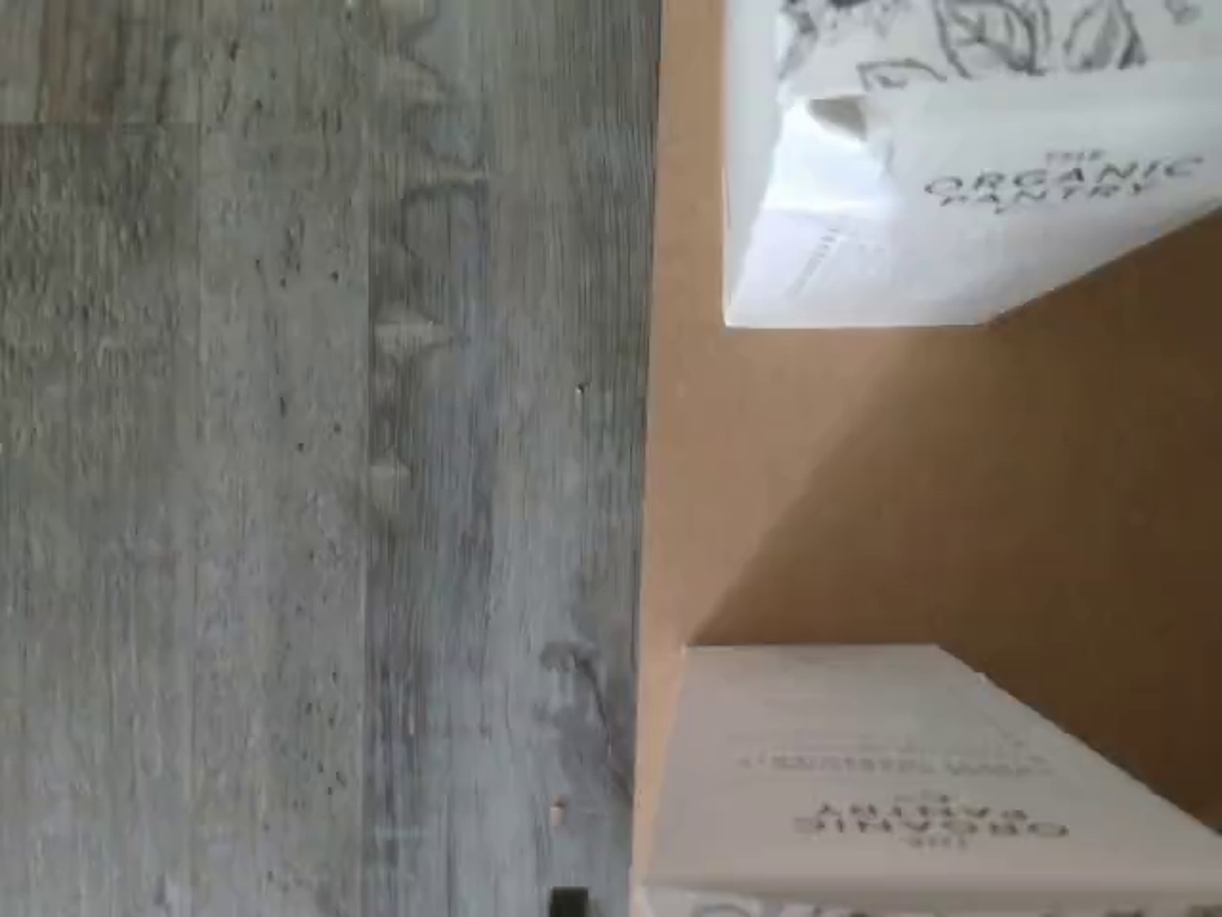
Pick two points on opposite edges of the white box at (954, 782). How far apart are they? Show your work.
True size: about 6.1 cm
Opposite edges: (665, 782), (1137, 782)
Size in the image = 1137 - 665 = 472 px
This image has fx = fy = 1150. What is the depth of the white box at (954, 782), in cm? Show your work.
Depth = focal length * true size / size in the image = 1150 * 6.1 / 472 = 14.9 cm
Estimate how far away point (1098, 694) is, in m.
0.290
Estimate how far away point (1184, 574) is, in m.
0.288
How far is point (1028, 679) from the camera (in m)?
0.291
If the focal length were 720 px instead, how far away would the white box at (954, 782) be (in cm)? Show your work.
Depth = focal length * true size / size in the image = 720 * 6.1 / 472 = 9.3 cm
